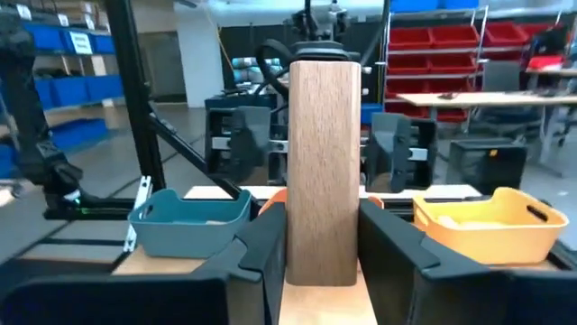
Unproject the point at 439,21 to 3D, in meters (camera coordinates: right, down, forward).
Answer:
(2.005, -1.914, 3.882)

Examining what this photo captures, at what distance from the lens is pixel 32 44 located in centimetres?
57.9

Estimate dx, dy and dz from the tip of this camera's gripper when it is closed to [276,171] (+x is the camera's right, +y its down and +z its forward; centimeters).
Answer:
(-2.1, -1.3, 12.2)

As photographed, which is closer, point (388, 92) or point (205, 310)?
point (205, 310)

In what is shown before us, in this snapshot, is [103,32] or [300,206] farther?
[103,32]

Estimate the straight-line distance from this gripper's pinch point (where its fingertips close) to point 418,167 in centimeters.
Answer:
15.7

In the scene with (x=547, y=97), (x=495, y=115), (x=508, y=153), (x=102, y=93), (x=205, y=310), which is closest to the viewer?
(x=205, y=310)

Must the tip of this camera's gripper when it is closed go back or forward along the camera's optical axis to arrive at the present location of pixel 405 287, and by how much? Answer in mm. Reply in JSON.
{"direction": "back", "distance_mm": 48}

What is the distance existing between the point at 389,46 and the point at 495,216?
3.977 m

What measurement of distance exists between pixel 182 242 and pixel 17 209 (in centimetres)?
309.9

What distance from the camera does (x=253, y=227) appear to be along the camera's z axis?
0.082 m

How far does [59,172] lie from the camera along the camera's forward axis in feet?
2.071

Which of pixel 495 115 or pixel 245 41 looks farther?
pixel 245 41

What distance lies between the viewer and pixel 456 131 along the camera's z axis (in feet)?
12.486

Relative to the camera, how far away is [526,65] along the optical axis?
11.227 ft

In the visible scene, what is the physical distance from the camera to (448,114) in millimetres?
3848

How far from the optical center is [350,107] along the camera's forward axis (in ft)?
0.314

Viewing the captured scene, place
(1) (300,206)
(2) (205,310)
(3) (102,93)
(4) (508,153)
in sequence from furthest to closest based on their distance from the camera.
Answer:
(3) (102,93), (4) (508,153), (1) (300,206), (2) (205,310)

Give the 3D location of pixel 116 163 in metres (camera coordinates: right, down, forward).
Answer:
(-2.149, -0.001, 3.591)

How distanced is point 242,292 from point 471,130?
160.43 inches

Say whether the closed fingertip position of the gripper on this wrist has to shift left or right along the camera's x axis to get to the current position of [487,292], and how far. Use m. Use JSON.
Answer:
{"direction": "right", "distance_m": 0.016}

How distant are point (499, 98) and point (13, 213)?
4645 millimetres

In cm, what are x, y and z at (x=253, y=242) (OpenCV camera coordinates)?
(-0.9, 1.9, 7.2)

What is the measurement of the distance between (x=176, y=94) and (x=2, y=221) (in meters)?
3.133

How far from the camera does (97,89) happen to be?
3.494 meters

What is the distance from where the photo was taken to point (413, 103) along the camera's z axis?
2.962 m

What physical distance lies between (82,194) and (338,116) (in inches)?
31.65
